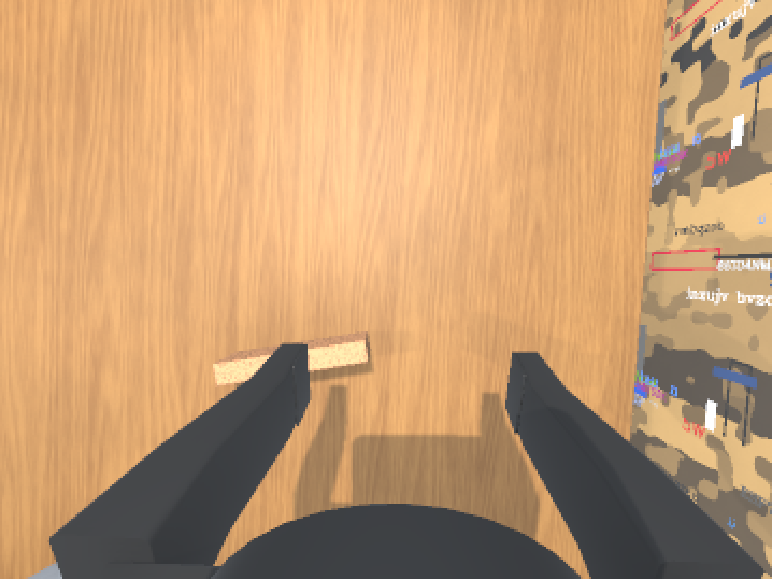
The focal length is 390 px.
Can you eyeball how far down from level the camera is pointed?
around 87 degrees
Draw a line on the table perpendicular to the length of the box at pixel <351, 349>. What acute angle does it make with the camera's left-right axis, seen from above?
around 83 degrees
